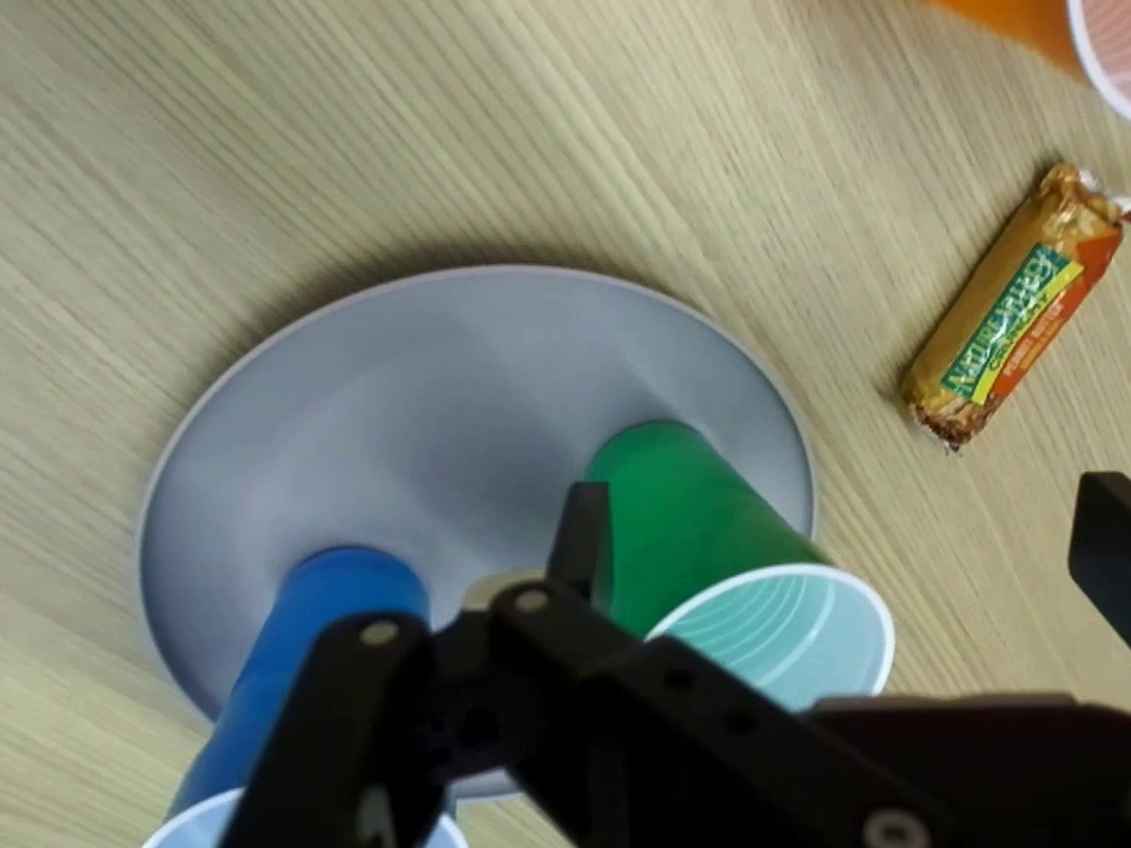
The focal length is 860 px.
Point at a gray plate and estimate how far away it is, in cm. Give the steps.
Position in the image: (398, 431)
Endpoints: (138, 551), (753, 360)
Span in the image = sqrt((753 - 138)^2 + (551 - 360)^2) = 644 px
Physical span: about 23.1 cm
Depth = focal length * physical span / span in the image = 860 * 23.1 / 644 = 30.8 cm
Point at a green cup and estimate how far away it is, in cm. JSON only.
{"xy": [728, 584], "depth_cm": 24.1}
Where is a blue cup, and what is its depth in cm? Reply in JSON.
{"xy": [351, 581], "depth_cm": 31.9}
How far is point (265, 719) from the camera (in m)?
0.25
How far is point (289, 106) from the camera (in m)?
0.26
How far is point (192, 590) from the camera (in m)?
0.32
